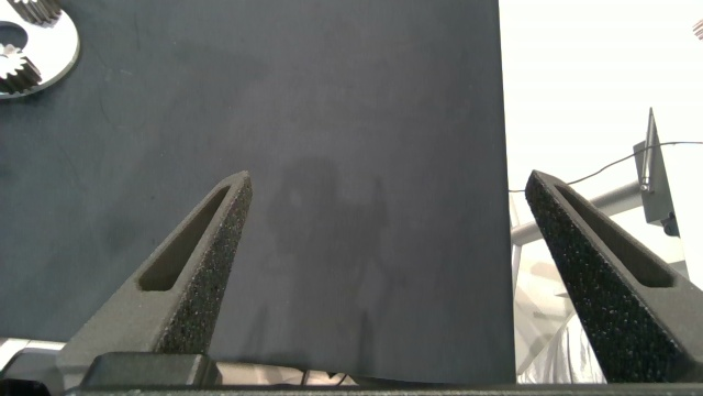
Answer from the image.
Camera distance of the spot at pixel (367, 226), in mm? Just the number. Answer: 408
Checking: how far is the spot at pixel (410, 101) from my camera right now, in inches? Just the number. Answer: 18.9
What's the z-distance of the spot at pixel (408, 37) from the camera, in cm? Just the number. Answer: 51.7
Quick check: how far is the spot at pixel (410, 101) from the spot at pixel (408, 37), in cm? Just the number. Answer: 11.0
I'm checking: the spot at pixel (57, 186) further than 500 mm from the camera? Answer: No.
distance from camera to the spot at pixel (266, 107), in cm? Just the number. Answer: 43.1
